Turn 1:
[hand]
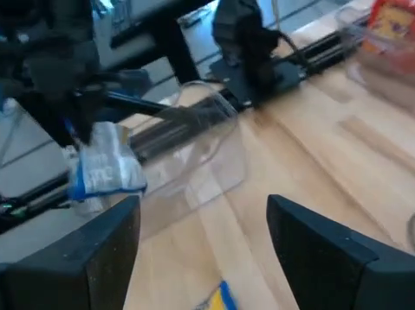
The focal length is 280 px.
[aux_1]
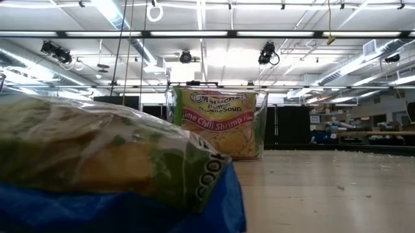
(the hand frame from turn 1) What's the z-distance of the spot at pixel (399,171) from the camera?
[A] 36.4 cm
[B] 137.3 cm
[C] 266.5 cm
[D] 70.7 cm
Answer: A
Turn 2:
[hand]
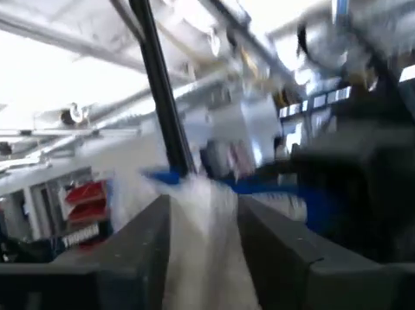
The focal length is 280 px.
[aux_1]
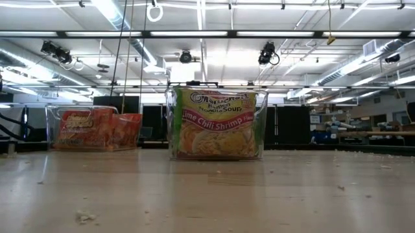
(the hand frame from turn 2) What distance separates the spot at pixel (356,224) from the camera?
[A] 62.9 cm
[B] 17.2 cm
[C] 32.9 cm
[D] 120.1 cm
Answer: B
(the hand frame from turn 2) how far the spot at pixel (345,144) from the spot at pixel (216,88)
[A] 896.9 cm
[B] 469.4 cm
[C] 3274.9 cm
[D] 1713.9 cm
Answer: B
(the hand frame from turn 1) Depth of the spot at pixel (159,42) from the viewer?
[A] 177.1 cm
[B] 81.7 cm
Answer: B
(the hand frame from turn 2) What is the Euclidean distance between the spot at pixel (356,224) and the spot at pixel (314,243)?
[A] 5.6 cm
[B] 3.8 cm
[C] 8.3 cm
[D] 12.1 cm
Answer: D
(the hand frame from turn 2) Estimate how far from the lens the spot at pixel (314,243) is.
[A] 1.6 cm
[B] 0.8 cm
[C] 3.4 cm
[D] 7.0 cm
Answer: D
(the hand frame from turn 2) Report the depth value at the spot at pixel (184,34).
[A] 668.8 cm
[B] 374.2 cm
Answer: B
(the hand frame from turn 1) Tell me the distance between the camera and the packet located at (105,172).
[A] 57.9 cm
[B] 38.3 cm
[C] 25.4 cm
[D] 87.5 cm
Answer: B
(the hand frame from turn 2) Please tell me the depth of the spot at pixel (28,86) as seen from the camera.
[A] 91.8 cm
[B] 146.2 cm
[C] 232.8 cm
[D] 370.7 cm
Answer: D
